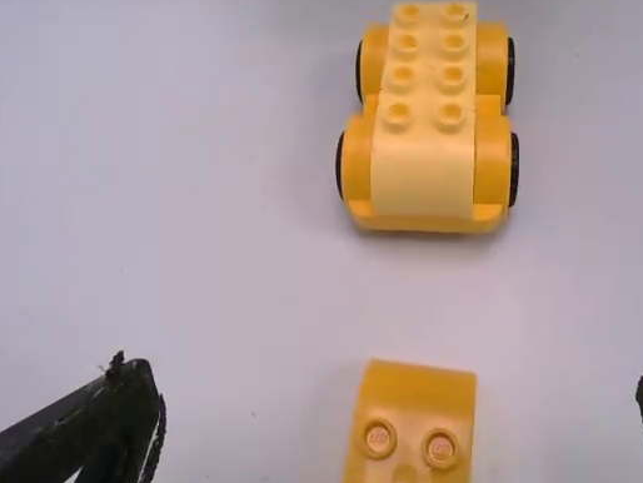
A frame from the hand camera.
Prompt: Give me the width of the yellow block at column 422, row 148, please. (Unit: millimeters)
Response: 31 mm

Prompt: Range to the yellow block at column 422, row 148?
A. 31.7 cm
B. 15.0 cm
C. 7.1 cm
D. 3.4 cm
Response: B

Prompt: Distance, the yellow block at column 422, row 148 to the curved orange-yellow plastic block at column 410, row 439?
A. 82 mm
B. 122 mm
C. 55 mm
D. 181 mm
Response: A

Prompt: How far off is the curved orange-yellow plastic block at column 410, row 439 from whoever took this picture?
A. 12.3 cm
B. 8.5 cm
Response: A

